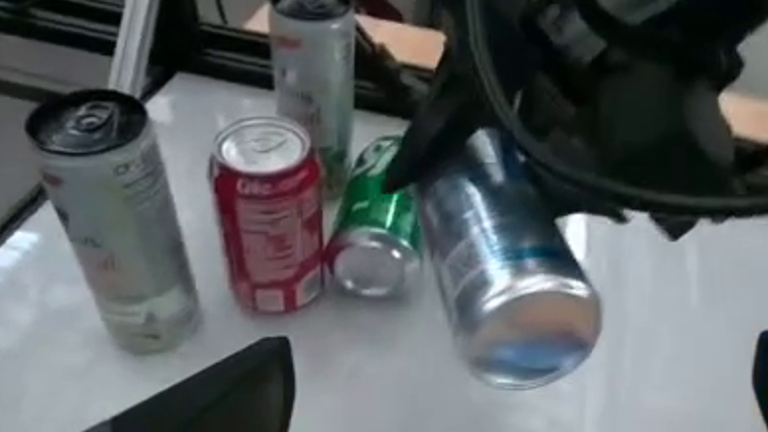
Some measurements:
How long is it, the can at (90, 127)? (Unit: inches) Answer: about 6.2 in
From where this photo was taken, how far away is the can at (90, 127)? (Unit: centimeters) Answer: about 31.4 cm
